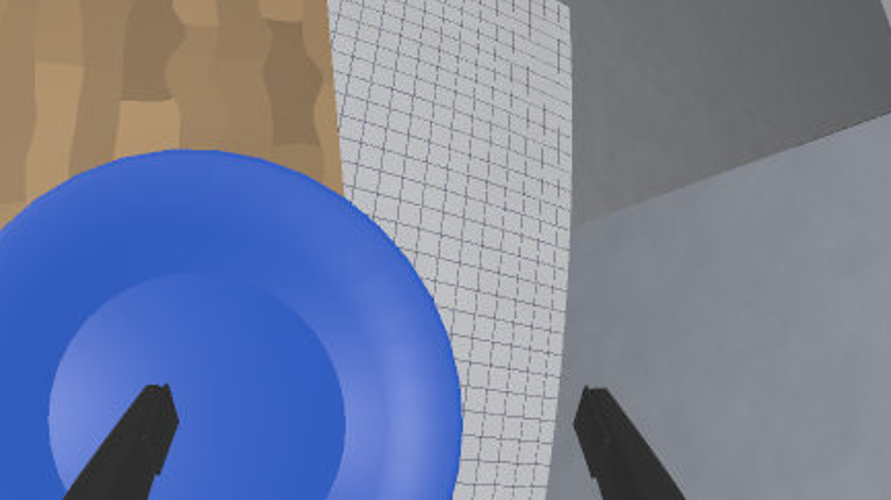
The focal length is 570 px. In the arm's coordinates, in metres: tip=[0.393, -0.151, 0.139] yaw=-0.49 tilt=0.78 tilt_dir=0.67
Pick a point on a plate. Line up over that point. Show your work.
Plate: pixel (256, 377)
Going straight down, the gripper lands at: (287, 396)
Error right in the picture ≈ -0.015 m
Error up in the picture ≈ 0.008 m
Picture right, in the arm's axes = (cos(yaw), sin(yaw)) = (cos(-0.49), sin(-0.49)) = (0.882, -0.471)
Picture up, in the arm's axes = (-sin(yaw), cos(yaw)) = (0.471, 0.882)
Move = error right × picture right + error up × picture up = -0.015 × (0.882, -0.471) + 0.008 × (0.471, 0.882) = (-0.009, 0.014) m
New position = tip + move = (0.393, -0.151) + (-0.009, 0.014) = (0.384, -0.137) m
Length of the move = √((-0.009)² + 0.014²) = 0.017 m
Lined up before the move (within 0.02 m)? 0.017 < 0.02, so yes
